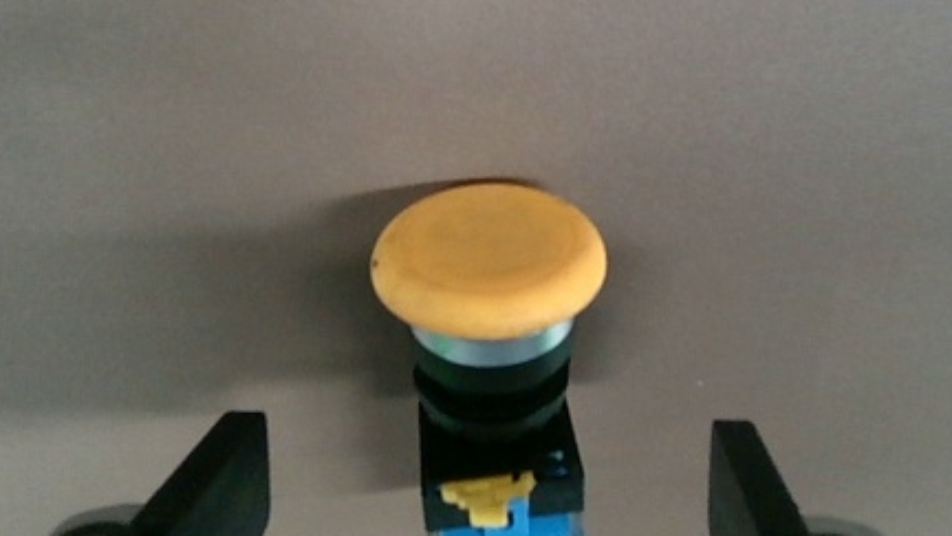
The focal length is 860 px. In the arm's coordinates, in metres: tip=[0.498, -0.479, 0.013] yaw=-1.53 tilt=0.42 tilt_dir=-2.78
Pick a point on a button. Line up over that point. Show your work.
Button: at (494, 268)
Going straight down, the gripper lands at: (488, 476)
Error right in the image ≈ 0.003 m
Error up in the image ≈ 0.051 m
Image right, in the arm's axes = (cos(yaw), sin(yaw)) = (cos(-1.53), sin(-1.53)) = (0.041, -0.999)
Image up, in the arm's axes = (-sin(yaw), cos(yaw)) = (0.999, 0.041)
Move = error right × image right + error up × image up = 0.003 × (0.041, -0.999) + 0.051 × (0.999, 0.041) = (0.051, -0.001) m
Target = tip + move = (0.498, -0.479) + (0.051, -0.001) = (0.549, -0.480) m
Distance to move = √(0.051² + (-0.001)²) = 0.051 m
Lined up before the move (within 0.02 m)? 0.051 ≥ 0.02, so no
